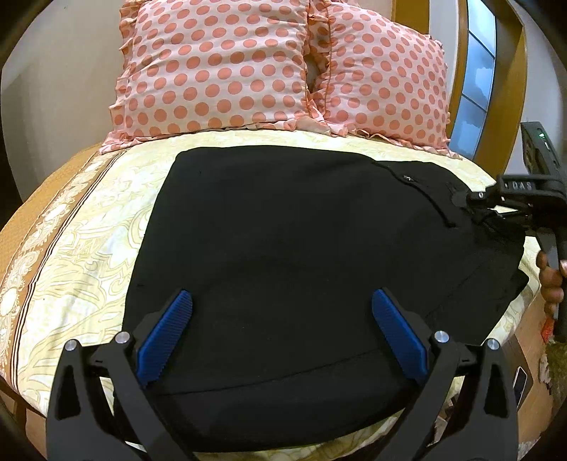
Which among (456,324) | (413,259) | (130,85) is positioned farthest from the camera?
(130,85)

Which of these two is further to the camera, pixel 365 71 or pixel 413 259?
pixel 365 71

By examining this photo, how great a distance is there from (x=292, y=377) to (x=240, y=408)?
0.087 ft

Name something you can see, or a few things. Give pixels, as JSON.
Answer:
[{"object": "cream patterned bedspread", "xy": [88, 241]}]

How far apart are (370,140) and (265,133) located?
0.229 meters

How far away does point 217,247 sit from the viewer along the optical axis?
0.417ft

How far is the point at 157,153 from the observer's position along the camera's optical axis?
28.9 cm

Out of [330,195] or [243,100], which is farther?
[243,100]

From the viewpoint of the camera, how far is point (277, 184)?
0.552ft

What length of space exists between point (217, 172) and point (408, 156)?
0.388 metres

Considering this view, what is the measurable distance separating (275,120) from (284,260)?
360 millimetres

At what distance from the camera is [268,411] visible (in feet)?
0.213

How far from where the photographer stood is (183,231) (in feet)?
0.442

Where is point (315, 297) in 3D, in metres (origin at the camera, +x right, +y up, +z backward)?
(0.017, -0.034, -0.109)

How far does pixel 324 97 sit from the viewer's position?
437mm

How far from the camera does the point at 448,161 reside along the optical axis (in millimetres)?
423

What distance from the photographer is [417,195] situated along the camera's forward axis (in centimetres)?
17.2

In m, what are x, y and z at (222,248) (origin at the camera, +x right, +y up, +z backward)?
(-0.036, -0.010, -0.127)
